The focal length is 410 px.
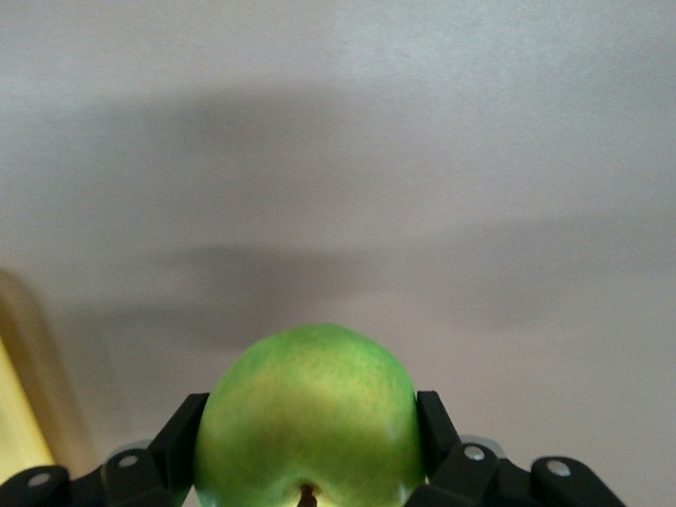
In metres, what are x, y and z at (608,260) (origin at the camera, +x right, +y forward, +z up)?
(0.187, 0.282, -0.004)

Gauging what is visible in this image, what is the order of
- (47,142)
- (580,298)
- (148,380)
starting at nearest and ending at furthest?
1. (47,142)
2. (580,298)
3. (148,380)

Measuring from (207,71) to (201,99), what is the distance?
0.055 ft

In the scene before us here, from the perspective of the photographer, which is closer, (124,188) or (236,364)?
(236,364)

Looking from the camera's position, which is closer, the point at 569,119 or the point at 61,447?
the point at 569,119

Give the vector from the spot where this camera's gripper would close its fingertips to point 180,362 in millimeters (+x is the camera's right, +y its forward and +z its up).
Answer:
(-116, 157, -25)

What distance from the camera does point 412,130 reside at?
251 mm

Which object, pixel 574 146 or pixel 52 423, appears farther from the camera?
pixel 52 423

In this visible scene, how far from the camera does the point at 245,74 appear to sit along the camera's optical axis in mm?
239

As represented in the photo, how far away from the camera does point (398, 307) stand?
0.979ft

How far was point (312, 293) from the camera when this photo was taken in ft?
0.967

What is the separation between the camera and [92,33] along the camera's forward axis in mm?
232

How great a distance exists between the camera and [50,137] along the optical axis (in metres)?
0.255

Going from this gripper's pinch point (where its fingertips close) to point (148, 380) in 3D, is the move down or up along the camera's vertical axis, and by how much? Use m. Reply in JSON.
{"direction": "down", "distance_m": 0.042}

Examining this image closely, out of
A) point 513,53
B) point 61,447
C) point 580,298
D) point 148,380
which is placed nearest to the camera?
point 513,53

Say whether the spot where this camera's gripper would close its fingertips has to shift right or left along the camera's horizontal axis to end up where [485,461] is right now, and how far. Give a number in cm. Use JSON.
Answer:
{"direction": "right", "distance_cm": 4.8}

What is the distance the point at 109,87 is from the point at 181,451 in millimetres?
220

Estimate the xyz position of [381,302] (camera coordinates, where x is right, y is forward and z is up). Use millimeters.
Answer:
(30, 297, -34)

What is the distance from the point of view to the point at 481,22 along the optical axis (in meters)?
0.227

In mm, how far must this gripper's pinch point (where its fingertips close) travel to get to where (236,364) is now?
43

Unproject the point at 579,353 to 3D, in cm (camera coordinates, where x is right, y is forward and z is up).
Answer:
(18.4, 31.2, -7.6)

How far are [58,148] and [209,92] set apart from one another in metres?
0.106

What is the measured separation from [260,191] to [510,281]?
7.26 inches

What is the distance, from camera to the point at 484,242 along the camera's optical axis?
0.278 meters

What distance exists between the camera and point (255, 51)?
9.24 inches

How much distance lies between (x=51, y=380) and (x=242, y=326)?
0.171 meters

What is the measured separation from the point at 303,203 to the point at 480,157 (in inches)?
4.56
